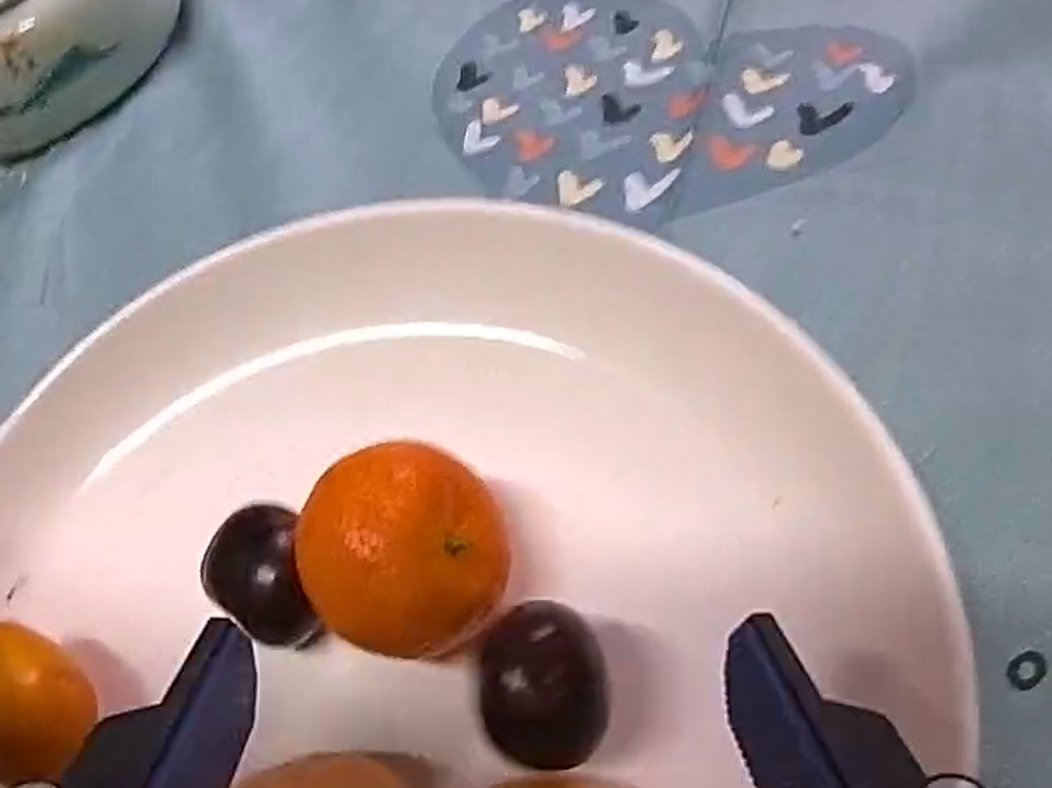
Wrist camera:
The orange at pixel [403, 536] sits 6.3 in from the camera.
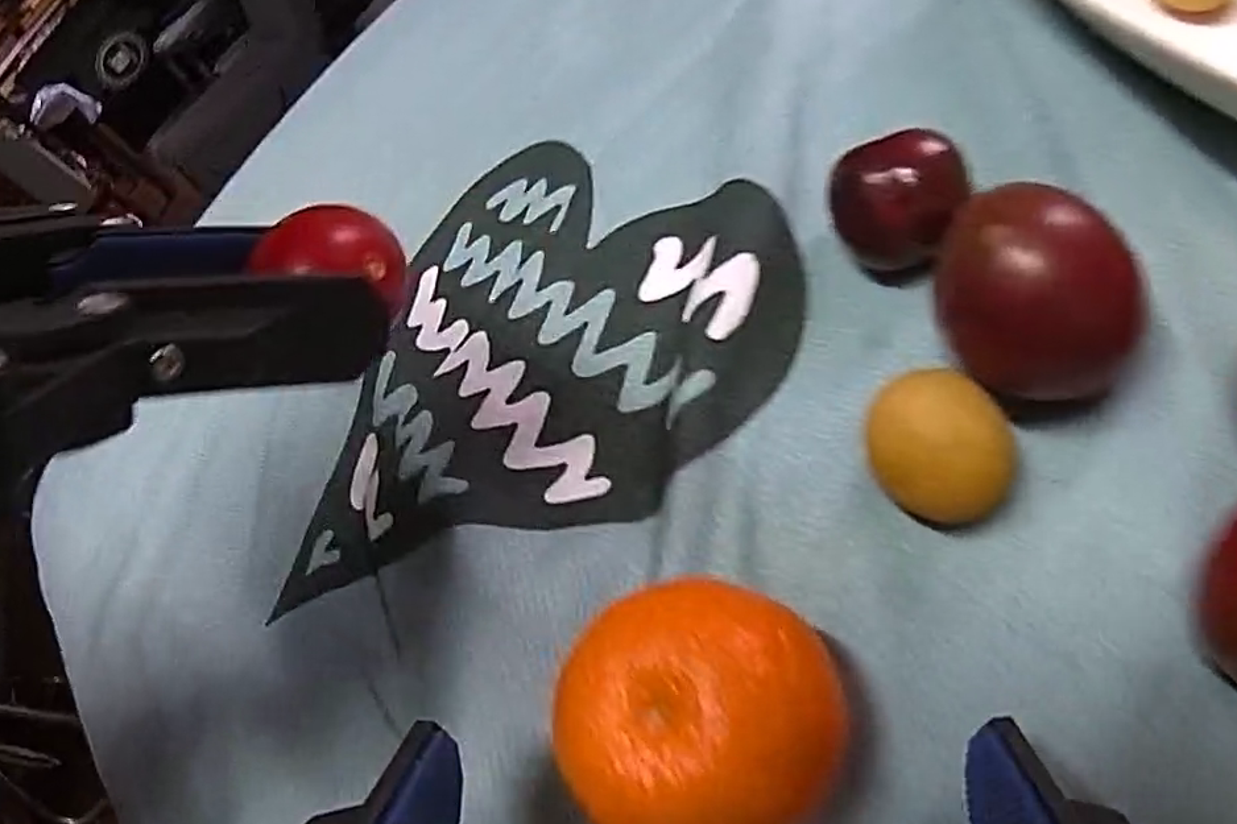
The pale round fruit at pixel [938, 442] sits 5.1 in from the camera.
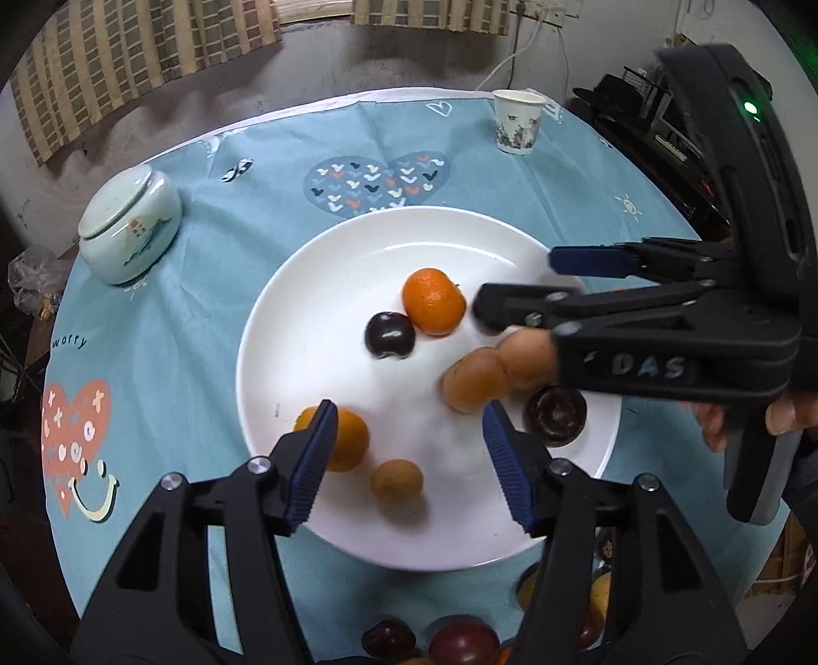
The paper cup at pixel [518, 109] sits 12.0 in from the camera.
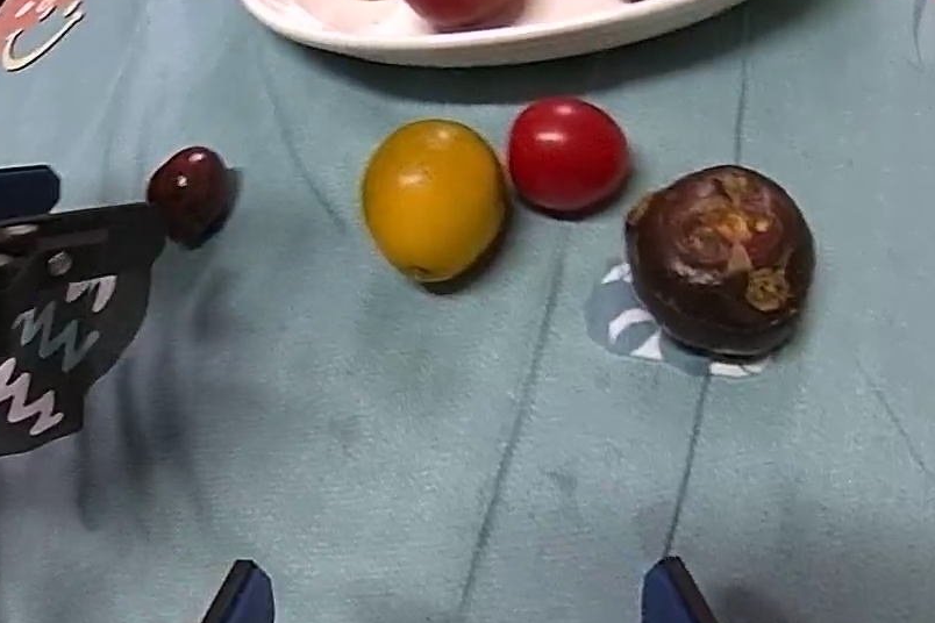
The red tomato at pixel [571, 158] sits 6.7 in from the camera.
